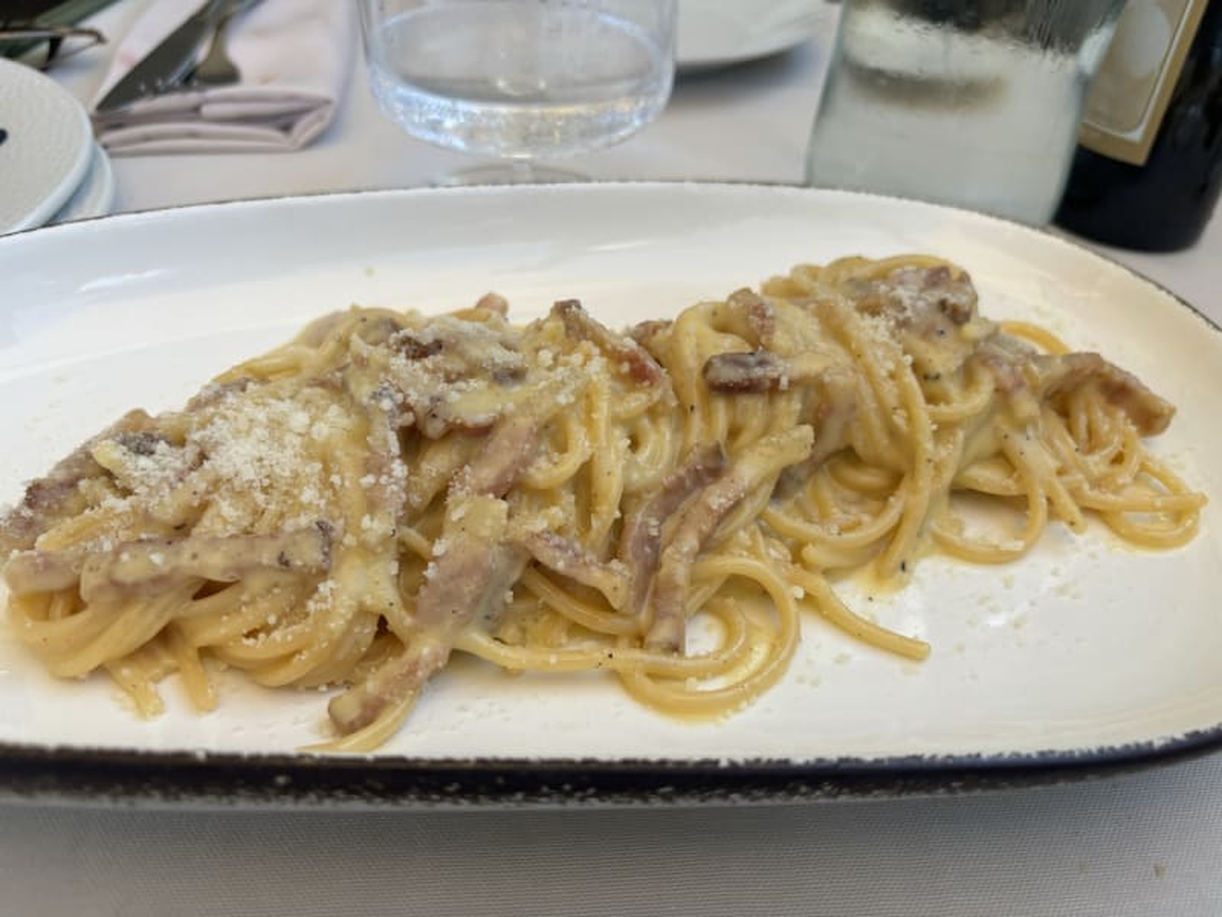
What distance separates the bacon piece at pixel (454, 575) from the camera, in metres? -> Depth: 0.286 metres.
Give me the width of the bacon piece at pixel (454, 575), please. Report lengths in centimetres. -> Probably around 1.5 centimetres.
